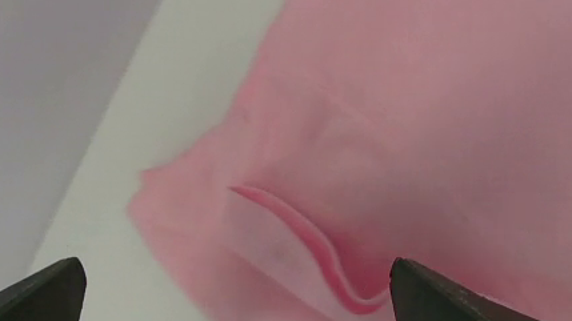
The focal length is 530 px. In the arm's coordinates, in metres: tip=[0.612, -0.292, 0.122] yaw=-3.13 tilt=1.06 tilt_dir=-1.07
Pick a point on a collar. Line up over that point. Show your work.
Collar: pixel (324, 256)
Spot straight below the gripper: (374, 250)
Gap right in the picture ~ -0.024 m
Gap up in the picture ~ -0.004 m
Picture right, in the arm's axes = (cos(yaw), sin(yaw)) = (cos(-3.13), sin(-3.13)) = (-1.000, -0.012)
Picture up, in the arm's axes = (-sin(yaw), cos(yaw)) = (0.012, -1.000)
Move = gap right * picture right + gap up * picture up = -0.024 * (-1.000, -0.012) + (-0.004) * (0.012, -1.000) = (0.024, 0.004) m
Target = tip + move = (0.612, -0.292) + (0.024, 0.004) = (0.636, -0.288) m
Distance to move = sqrt(0.024**2 + 0.004**2) = 0.024 m
Lined up to begin with (within 0.02 m)? 0.024 >= 0.02, so no
